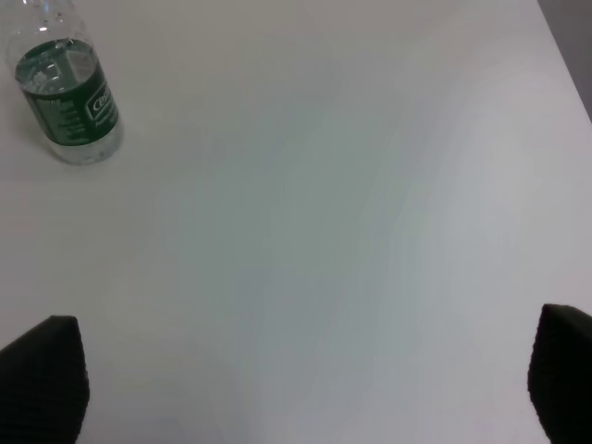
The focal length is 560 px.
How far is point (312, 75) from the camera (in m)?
0.510
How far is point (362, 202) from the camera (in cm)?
42.5
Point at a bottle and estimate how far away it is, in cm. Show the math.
Position in the image: (52, 60)
Endpoints: (22, 92), (98, 60)
Size in the image = √((98 − 22)² + (92 − 60)²) = 82 px
Actual size ≈ 5.5 cm
Depth = focal length × actual size ÷ size in the image = 560 × 5.5 ÷ 82 = 37.6 cm
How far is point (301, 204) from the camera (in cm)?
42.3
